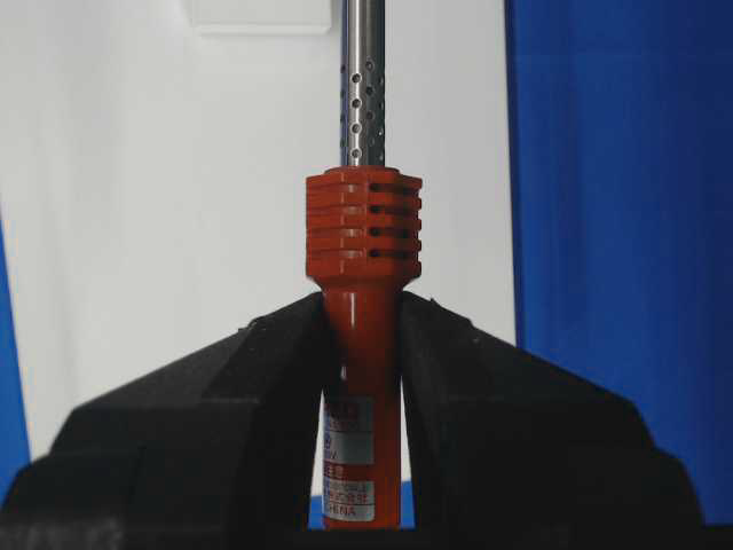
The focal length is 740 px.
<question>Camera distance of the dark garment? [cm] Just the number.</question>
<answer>Not visible</answer>
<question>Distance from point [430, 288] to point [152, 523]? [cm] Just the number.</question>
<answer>28.7</answer>
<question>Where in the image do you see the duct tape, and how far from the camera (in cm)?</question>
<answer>No duct tape visible</answer>
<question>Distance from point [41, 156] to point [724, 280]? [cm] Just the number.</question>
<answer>33.4</answer>
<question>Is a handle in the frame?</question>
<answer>Yes</answer>
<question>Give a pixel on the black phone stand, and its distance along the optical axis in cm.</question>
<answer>Not in view</answer>
